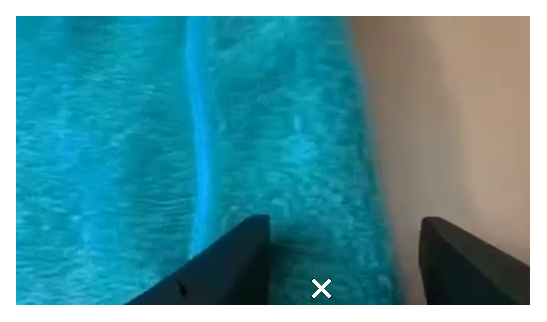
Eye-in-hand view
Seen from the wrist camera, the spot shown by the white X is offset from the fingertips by 7 mm left.
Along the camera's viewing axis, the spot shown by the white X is 111 mm out.
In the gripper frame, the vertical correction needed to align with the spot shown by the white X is 11 mm down.
